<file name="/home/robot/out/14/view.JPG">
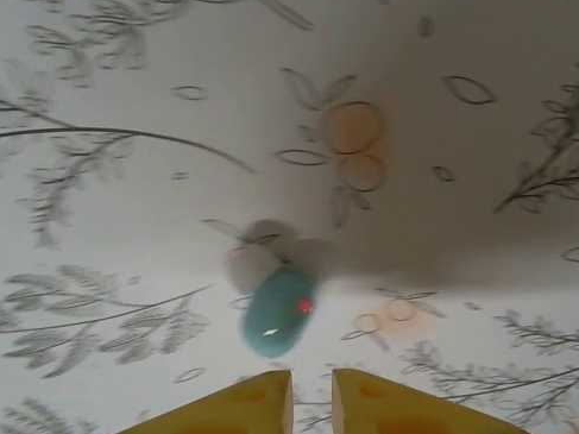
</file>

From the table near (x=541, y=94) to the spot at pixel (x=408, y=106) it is 2.5 centimeters.
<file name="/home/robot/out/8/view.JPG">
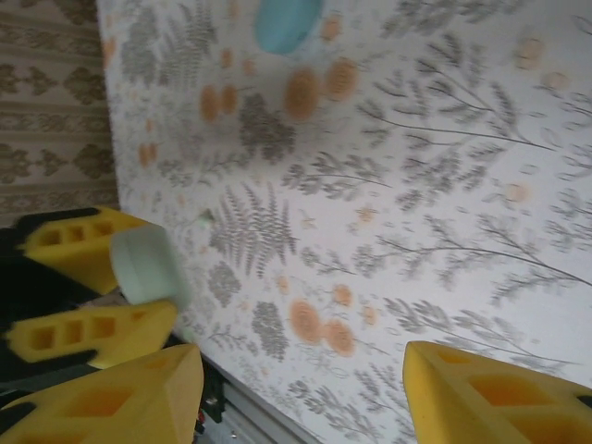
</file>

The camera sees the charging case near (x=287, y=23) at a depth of 25.5 centimeters.
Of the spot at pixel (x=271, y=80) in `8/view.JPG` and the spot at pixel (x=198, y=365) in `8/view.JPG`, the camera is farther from the spot at pixel (x=271, y=80) in `8/view.JPG`.
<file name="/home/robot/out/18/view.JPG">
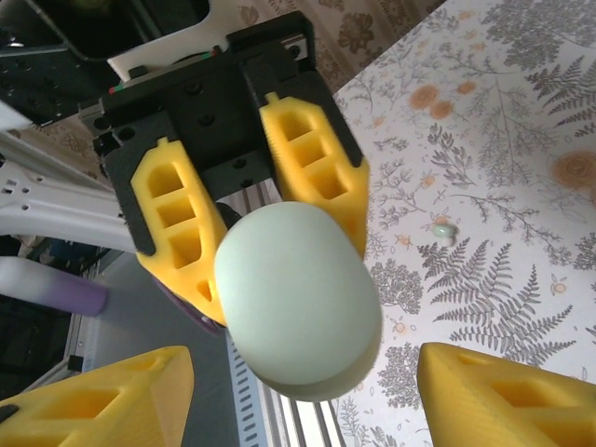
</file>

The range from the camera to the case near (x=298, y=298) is 9.3 centimeters.
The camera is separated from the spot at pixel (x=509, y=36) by 44.9 centimeters.
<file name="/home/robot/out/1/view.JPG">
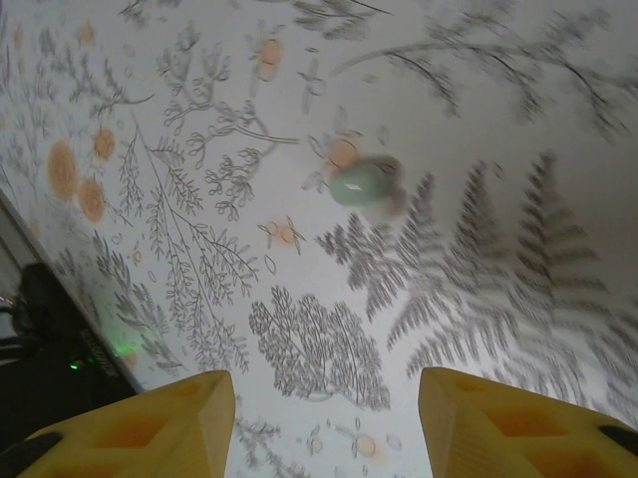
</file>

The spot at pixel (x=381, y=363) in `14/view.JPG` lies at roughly 12.0 centimeters from the camera.
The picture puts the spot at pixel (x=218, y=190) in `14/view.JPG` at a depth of 10.9 centimeters.
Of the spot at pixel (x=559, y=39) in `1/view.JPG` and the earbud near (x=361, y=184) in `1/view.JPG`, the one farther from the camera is the earbud near (x=361, y=184) in `1/view.JPG`.
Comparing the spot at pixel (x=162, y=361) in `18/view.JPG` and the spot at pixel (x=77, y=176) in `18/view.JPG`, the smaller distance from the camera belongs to the spot at pixel (x=162, y=361) in `18/view.JPG`.
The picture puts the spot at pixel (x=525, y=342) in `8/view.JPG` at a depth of 19.1 centimeters.
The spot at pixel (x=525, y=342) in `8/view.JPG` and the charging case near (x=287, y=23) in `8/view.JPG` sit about 25.1 centimeters from each other.
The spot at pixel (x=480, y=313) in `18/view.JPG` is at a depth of 33.1 centimeters.
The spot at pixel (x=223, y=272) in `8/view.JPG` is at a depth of 42.1 centimeters.
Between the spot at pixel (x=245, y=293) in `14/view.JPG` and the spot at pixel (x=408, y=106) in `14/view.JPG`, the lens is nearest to the spot at pixel (x=408, y=106) in `14/view.JPG`.
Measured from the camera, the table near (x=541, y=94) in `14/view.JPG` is 8.7 centimeters away.
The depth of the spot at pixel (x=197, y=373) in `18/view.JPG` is 51.3 centimeters.
